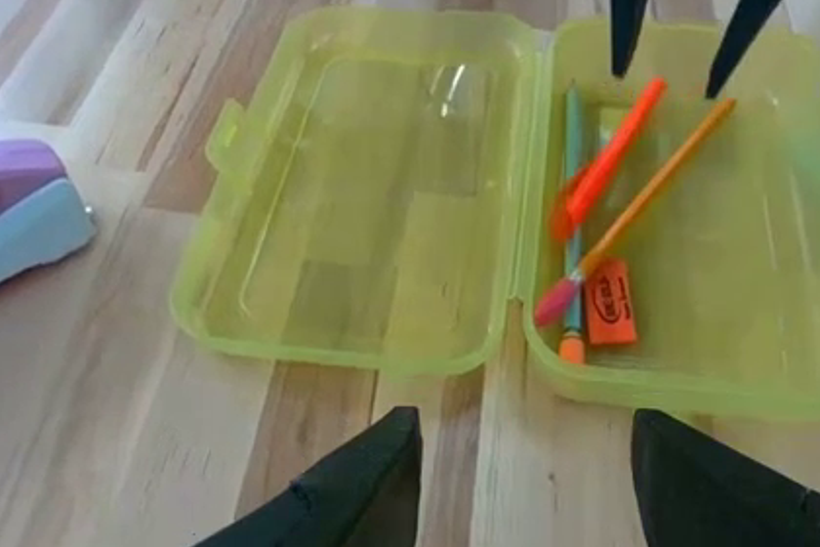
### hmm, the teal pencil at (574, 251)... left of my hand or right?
Going by the photo, right.

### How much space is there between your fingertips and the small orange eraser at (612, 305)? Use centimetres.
18.1 centimetres from the fingertips.

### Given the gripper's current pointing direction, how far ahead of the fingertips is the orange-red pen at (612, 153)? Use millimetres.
Estimated 234 millimetres.

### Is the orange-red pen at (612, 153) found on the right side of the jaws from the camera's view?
Yep

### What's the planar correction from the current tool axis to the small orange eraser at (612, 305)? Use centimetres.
Move the gripper 4.7 centimetres right and 3.0 centimetres down.

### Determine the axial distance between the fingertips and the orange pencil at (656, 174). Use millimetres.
229 millimetres or so.

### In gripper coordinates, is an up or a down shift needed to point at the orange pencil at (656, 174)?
For pointing at the orange pencil at (656, 174), the required vertical shift in the gripper's frame is up.

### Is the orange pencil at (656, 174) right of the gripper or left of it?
Should be right.

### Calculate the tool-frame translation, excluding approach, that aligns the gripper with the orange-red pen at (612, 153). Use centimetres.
The sideways and vertical offset from the gripper's axis to the orange-red pen at (612, 153) is 5.5 centimetres right and 3.0 centimetres up.

